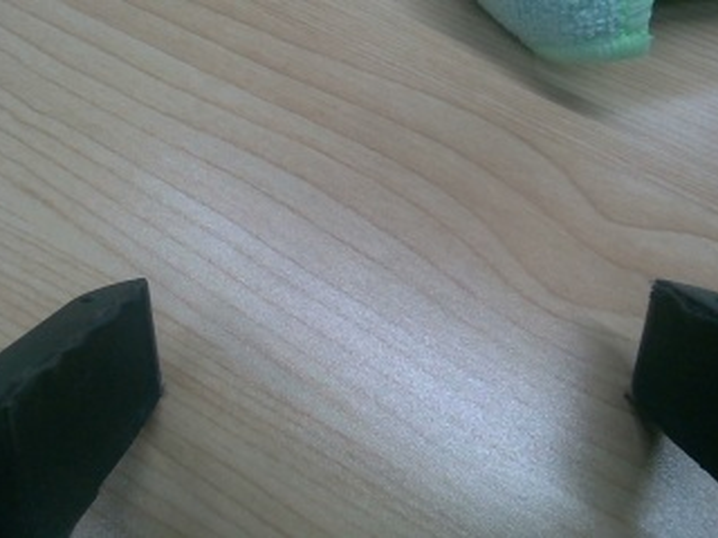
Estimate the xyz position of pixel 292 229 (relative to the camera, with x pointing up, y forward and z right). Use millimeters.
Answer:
(9, 113, -15)

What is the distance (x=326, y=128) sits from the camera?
12.6 cm

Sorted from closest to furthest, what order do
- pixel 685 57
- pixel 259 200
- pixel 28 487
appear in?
pixel 28 487 → pixel 259 200 → pixel 685 57

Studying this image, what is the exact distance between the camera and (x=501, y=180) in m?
0.120

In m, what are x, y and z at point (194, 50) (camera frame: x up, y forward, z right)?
(0.062, 0.138, -0.047)

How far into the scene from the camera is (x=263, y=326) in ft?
0.337

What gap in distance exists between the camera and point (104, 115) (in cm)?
12.7

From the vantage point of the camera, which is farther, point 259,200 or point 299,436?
point 259,200

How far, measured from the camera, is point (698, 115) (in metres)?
0.130

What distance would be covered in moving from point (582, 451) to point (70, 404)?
3.42 inches

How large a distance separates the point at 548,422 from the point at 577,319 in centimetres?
2.3

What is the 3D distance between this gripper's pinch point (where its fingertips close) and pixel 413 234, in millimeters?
15

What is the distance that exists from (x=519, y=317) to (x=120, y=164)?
3.99 inches

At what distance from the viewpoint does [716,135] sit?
4.99 inches

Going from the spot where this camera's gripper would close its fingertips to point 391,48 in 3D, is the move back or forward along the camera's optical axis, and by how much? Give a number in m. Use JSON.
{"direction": "forward", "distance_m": 0.027}

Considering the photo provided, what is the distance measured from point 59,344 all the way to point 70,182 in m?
0.071

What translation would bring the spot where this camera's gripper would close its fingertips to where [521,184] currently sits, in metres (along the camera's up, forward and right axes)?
(0.027, 0.007, 0.033)

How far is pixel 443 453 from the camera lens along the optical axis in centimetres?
9.2

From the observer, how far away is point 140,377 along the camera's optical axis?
78 mm

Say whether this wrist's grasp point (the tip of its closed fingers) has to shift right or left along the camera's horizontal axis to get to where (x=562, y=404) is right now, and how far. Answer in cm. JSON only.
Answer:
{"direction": "right", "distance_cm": 3.3}

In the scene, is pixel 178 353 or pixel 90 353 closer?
pixel 90 353

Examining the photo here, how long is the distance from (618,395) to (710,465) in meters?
0.026

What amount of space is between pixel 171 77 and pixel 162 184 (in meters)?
0.036

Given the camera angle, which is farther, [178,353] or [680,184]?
[680,184]

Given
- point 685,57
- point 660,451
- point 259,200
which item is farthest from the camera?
point 685,57

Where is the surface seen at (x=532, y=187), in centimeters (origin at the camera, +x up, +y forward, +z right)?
(2.0, 11.9, 4.2)

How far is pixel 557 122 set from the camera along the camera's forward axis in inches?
5.04
